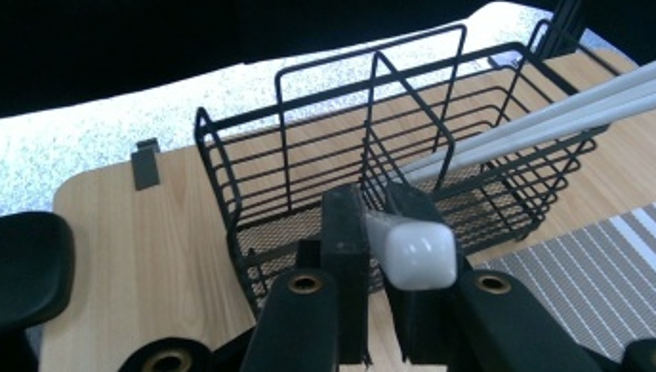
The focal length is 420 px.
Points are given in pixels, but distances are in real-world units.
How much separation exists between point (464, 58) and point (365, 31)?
1129mm

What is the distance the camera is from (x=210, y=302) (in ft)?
0.947

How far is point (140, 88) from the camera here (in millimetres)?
1151

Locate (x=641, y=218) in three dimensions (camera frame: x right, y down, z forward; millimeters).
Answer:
(250, 26, 324)

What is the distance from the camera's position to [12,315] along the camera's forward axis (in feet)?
0.869

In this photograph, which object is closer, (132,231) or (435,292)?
(435,292)

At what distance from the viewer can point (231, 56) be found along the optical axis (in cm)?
119.5

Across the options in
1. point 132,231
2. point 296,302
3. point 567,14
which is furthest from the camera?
point 567,14

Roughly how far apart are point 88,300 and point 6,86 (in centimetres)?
98.6

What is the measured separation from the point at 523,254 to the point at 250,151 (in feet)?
0.793

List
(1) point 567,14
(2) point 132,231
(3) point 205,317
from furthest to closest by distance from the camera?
(1) point 567,14, (2) point 132,231, (3) point 205,317

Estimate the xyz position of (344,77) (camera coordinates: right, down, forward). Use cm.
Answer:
(5.7, -38.0, 145.7)

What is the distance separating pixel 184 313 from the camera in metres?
0.284

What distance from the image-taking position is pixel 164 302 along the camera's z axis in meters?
0.289

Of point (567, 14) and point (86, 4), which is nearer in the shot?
point (86, 4)

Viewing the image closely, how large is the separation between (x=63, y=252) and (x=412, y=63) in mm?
1269

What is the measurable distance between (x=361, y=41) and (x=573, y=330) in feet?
3.942

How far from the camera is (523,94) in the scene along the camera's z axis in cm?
42.5

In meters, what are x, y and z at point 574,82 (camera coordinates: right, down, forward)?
(0.263, -0.110, 0.436)

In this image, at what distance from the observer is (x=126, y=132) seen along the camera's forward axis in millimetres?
1310

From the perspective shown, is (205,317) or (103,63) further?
(103,63)

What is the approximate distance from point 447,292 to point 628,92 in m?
0.182

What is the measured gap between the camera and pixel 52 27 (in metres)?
0.930
